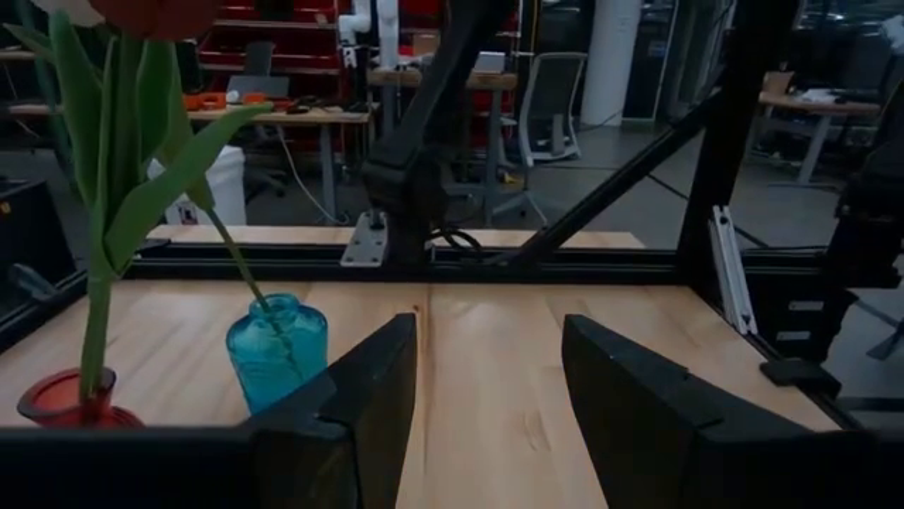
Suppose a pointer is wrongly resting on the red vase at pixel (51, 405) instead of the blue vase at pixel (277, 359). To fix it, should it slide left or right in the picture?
right
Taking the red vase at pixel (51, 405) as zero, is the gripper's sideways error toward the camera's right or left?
right
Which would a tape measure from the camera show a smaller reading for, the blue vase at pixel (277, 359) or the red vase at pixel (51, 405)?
the red vase
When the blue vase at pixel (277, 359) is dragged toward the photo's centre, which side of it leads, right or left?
right
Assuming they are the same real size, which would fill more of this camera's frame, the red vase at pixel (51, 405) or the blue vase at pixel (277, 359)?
the red vase
